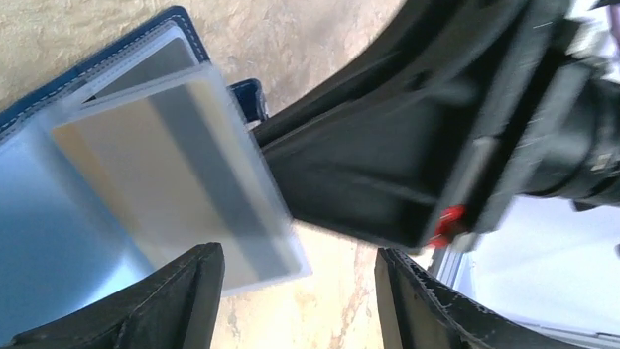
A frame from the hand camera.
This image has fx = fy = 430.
Q: To center the gripper on the card holder at (18, 250), go left or right?
A: left
Q: If I'm looking through this camera, how far away is the card holder at (18, 250)? Use centimeters. A rough figure will do. Digits only.
A: 13
